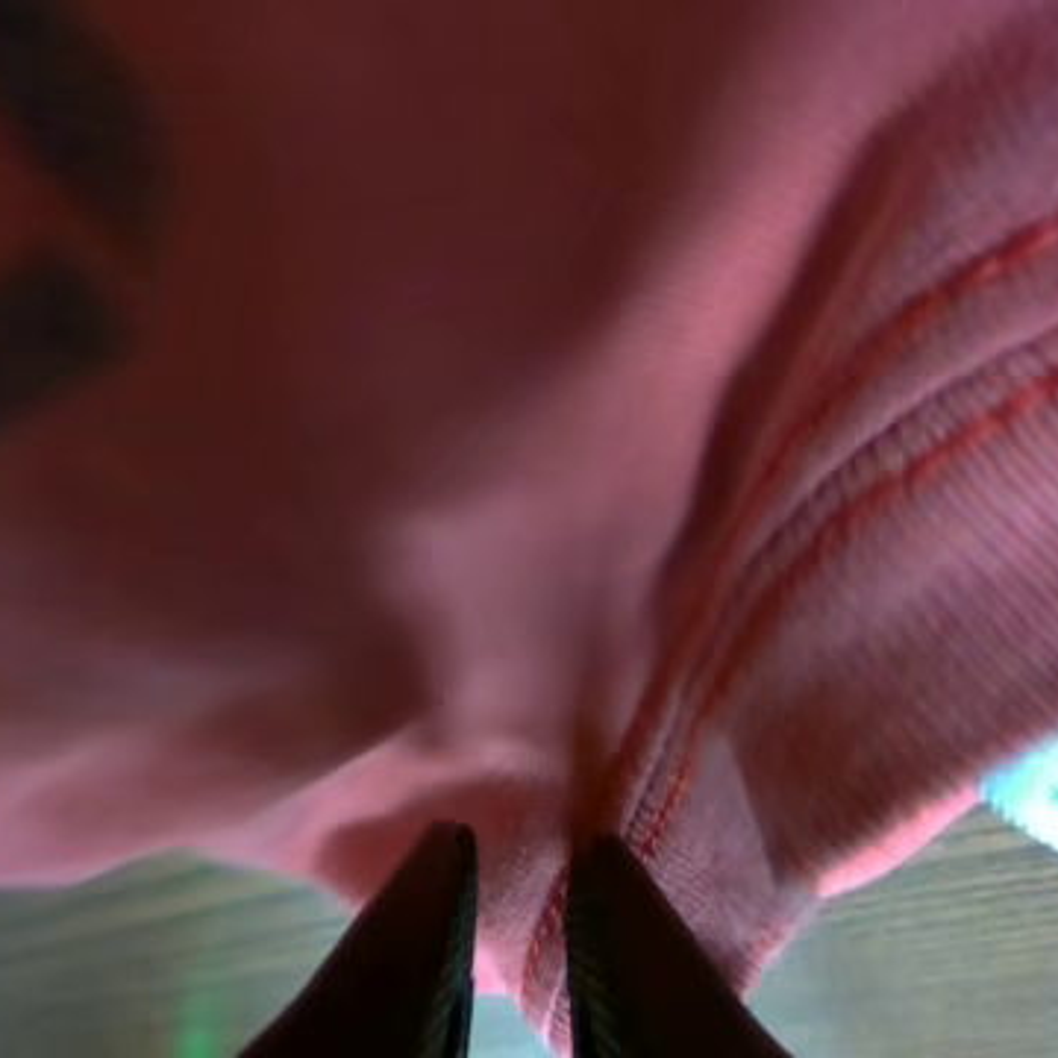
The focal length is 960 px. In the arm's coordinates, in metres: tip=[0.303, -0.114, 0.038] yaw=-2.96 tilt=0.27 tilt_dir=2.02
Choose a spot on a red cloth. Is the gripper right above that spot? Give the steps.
Red cloth: pixel (339, 421)
Where the gripper would land: (499, 541)
Gap right in the image ≈ -0.019 m
Gap up in the image ≈ 0.022 m
Image right, in the arm's axes = (cos(yaw), sin(yaw)) = (cos(-2.96), sin(-2.96)) = (-0.984, -0.181)
Image up, in the arm's axes = (-sin(yaw), cos(yaw)) = (0.181, -0.984)
Move = gap right * image right + gap up * image up = -0.019 * (-0.984, -0.181) + 0.022 * (0.181, -0.984) = (0.023, -0.018) m
New position = tip + move = (0.303, -0.114) + (0.023, -0.018) = (0.326, -0.132) m
Length of the move = sqrt(0.023^2 + (-0.018)^2) = 0.029 m
Lined up (within 0.02 m)? 0.029 >= 0.02, so no
